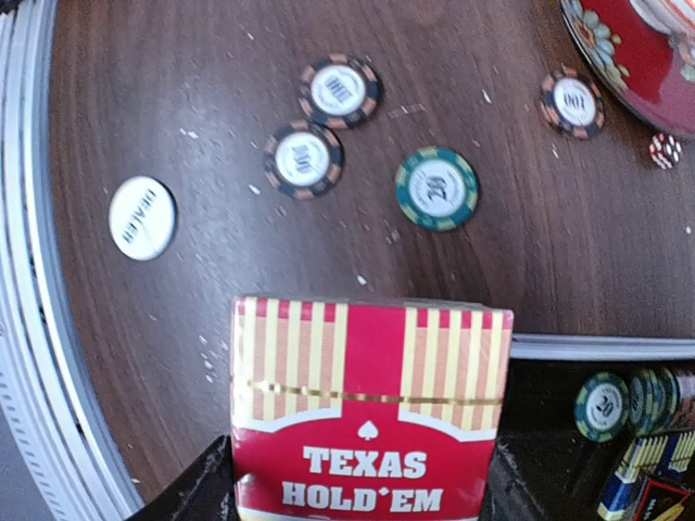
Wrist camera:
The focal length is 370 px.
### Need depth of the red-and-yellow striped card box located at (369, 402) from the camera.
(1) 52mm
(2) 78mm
2

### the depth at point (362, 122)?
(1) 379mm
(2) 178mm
2

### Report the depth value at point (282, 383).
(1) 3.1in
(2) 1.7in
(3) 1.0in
1

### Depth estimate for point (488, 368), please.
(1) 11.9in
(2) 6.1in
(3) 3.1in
3

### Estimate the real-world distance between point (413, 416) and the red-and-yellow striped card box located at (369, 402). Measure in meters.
0.011m

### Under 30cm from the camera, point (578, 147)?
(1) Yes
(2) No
1

